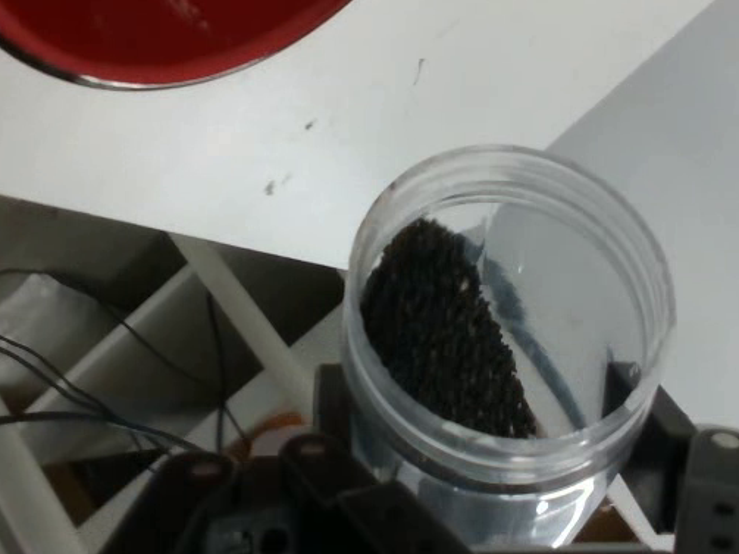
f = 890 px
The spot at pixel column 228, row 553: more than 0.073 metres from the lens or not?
yep

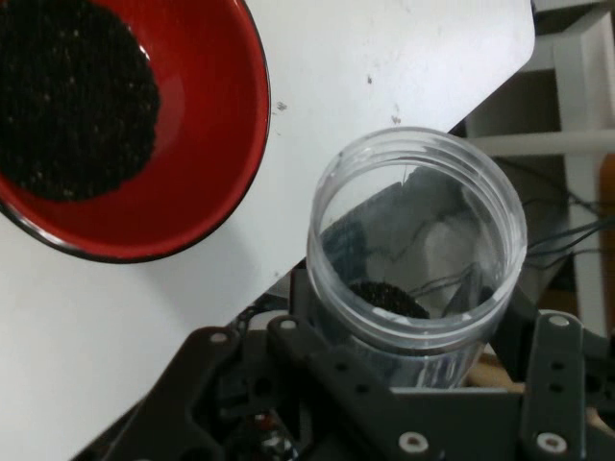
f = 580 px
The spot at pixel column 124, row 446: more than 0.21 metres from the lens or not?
nope

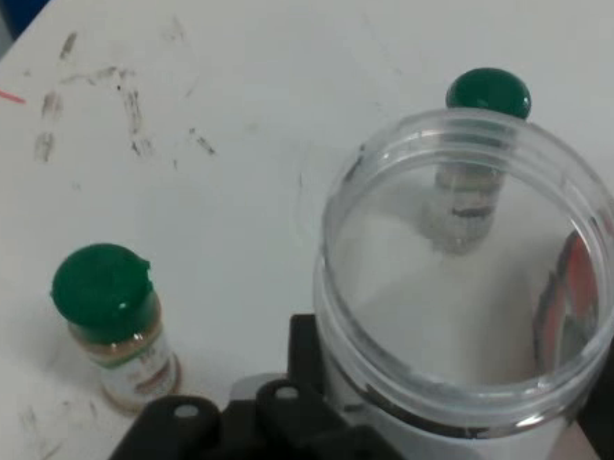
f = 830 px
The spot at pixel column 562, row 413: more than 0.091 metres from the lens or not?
yep

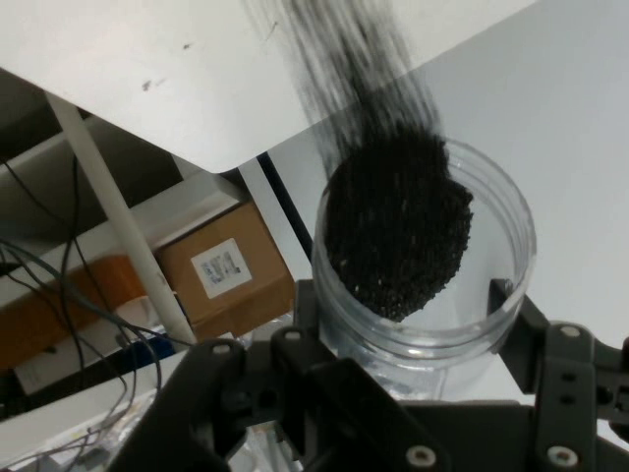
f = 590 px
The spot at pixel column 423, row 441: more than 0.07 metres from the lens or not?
yep

